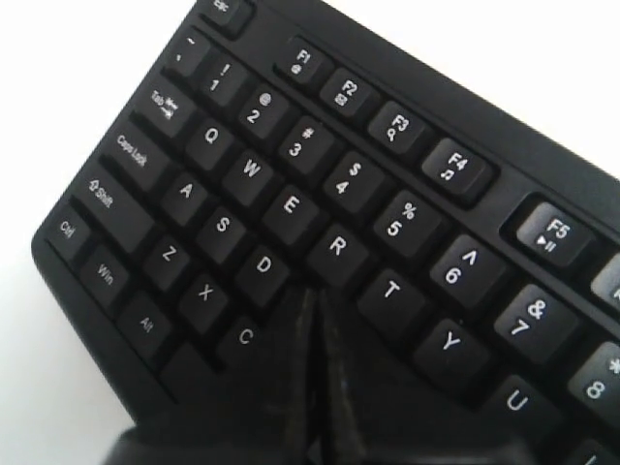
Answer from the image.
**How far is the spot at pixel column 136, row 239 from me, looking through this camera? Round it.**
0.16 m, roughly.

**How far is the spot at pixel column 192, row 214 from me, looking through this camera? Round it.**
0.15 m, roughly.

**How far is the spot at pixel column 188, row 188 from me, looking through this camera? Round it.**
0.16 m, roughly.

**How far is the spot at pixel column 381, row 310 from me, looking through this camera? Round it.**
0.13 m, roughly.

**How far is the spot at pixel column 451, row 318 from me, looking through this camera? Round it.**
0.12 m, roughly.

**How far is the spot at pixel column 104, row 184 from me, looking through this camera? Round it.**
0.17 m, roughly.

